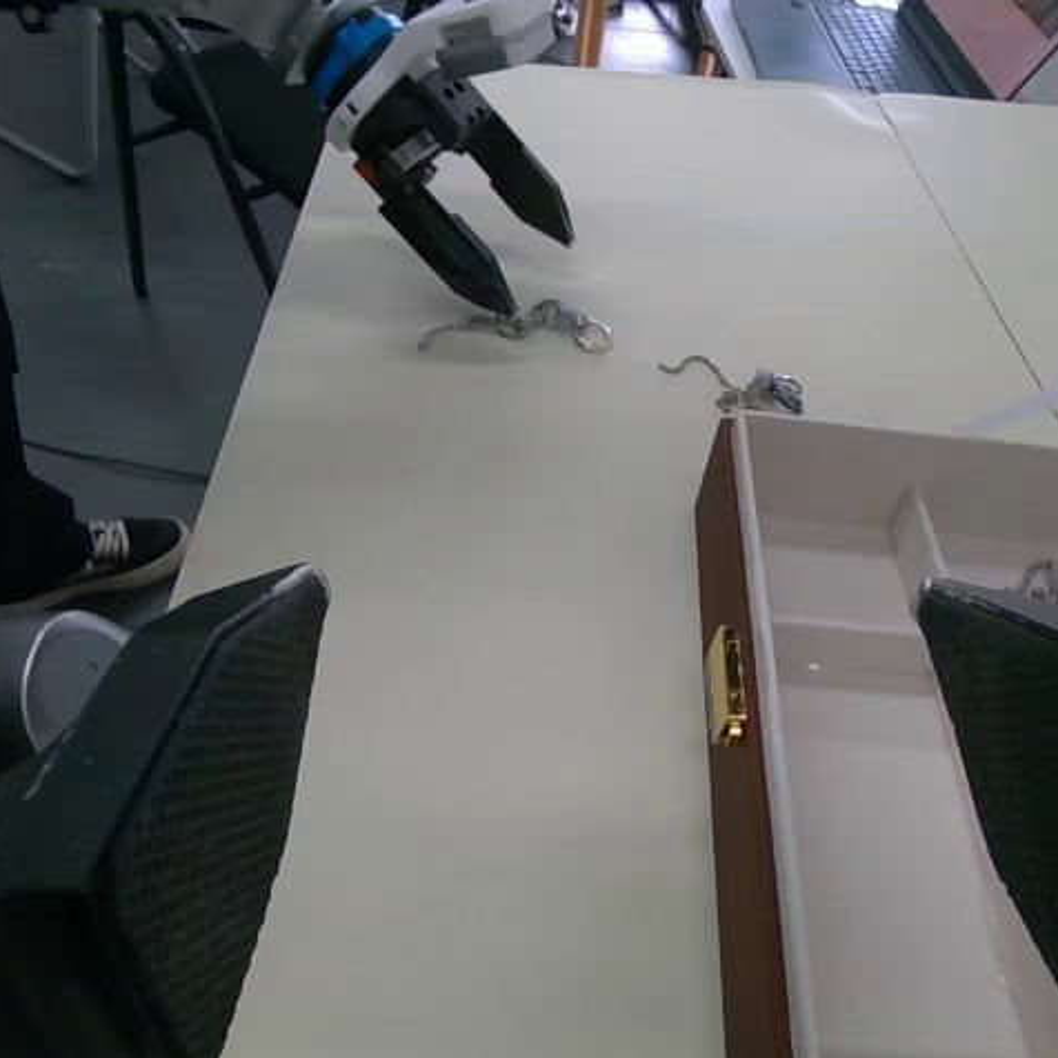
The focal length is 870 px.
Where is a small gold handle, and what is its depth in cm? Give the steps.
Pixel: (725, 654)
Endpoints: (722, 627), (729, 743)
Apparent size = √((729 − 722)² + (743 − 627)²) = 116 px
Physical size ≈ 3.6 cm
Depth = focal length × physical size / apparent size = 870 × 3.6 / 116 = 27.0 cm
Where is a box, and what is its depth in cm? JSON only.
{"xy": [810, 634], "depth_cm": 30.1}
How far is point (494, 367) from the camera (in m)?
0.412
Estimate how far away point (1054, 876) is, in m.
0.077
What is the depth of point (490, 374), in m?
0.409
